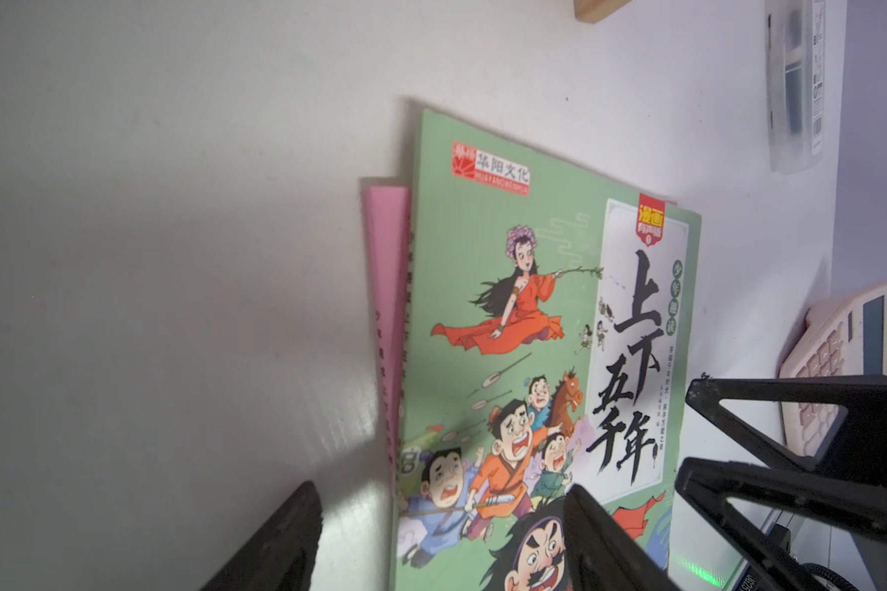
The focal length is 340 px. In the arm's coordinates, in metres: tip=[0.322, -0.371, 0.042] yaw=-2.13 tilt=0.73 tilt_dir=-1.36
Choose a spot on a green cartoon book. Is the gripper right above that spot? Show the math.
Green cartoon book: pixel (554, 260)
Where the gripper would land: (420, 477)
Offset right in the image: about 0.055 m
Offset up in the image: about 0.067 m
Image right, in the arm's axes = (cos(yaw), sin(yaw)) = (cos(-2.13), sin(-2.13)) = (-0.531, -0.848)
Image up, in the arm's axes = (-sin(yaw), cos(yaw)) = (0.848, -0.531)
Move = offset right * image right + offset up * image up = 0.055 * (-0.531, -0.848) + 0.067 * (0.848, -0.531) = (0.028, -0.082) m
Target = tip + move = (0.322, -0.371) + (0.028, -0.082) = (0.350, -0.453) m
Length of the move = sqrt(0.028^2 + (-0.082)^2) = 0.087 m
Lined up (within 0.02 m)? 0.087 >= 0.02, so no
